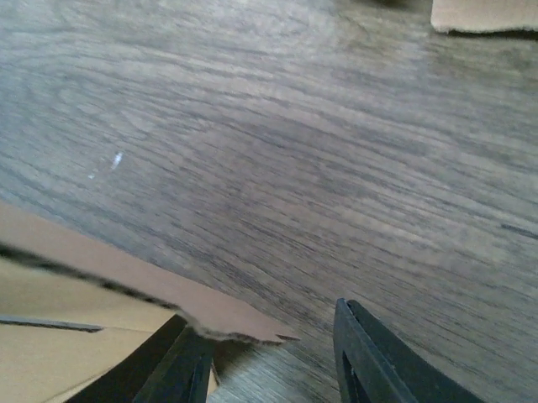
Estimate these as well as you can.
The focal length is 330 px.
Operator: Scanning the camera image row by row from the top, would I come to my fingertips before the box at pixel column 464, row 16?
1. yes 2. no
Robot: 2
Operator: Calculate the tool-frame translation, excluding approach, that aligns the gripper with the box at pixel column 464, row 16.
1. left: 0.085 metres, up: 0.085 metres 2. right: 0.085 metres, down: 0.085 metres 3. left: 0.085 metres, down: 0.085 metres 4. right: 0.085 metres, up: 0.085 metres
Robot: 4
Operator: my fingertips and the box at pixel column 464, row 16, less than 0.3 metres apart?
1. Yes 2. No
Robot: 1
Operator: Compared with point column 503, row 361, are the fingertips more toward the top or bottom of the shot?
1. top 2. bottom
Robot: 1
